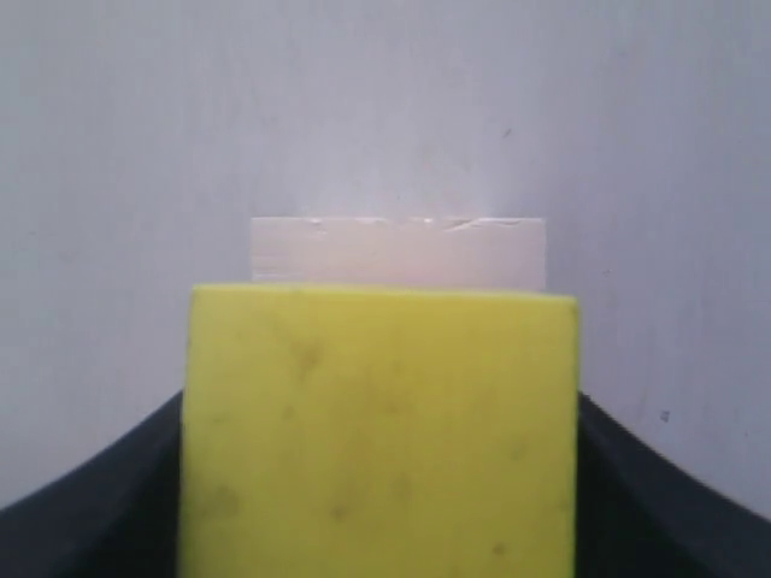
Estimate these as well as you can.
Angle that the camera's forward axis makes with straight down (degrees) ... 6
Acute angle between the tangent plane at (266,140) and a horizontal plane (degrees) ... 0
